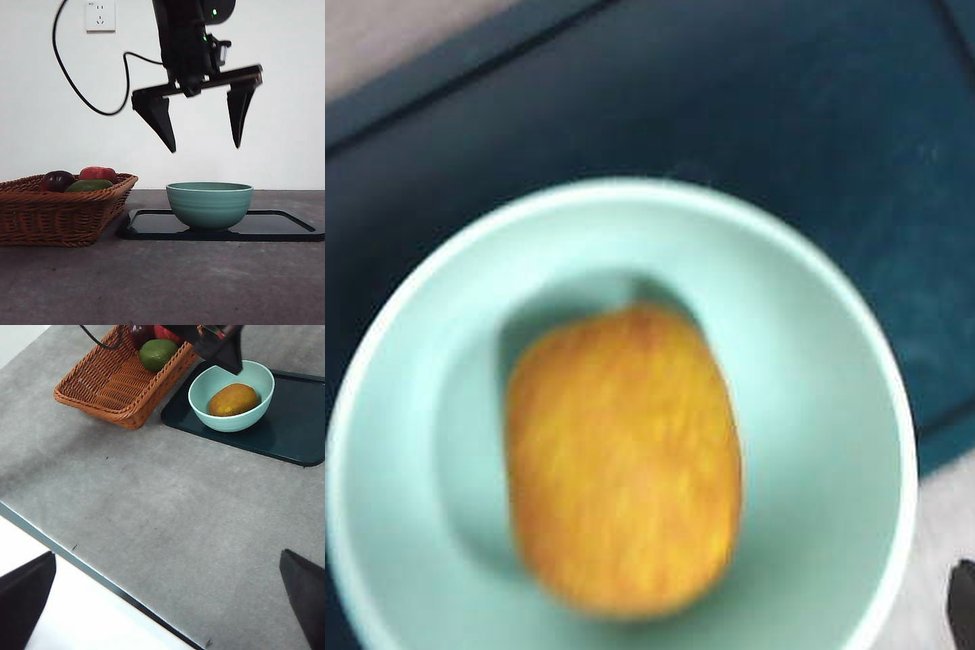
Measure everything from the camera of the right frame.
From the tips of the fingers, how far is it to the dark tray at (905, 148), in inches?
6.4 inches
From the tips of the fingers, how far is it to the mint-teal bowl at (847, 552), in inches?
3.3 inches
